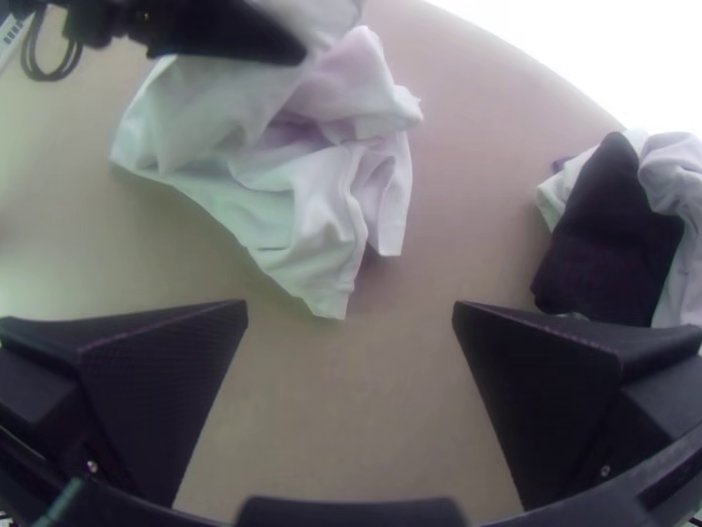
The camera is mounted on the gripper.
Is the separation between the spot at (269, 328) and the camera under 40 cm?
a: Yes
b: No
Answer: a: Yes
Who's closer to the camera, the spot at (465, 462) or the spot at (438, 35)?
a: the spot at (438, 35)
b: the spot at (465, 462)
Answer: b: the spot at (465, 462)
Depth reading at the spot at (479, 428)?
a: 51.6 cm
b: 25.6 cm
Answer: b: 25.6 cm
With the spot at (351, 466) as zero, what's the depth of the spot at (505, 60)?
a: 7.2 cm
b: 4.0 cm
Answer: b: 4.0 cm
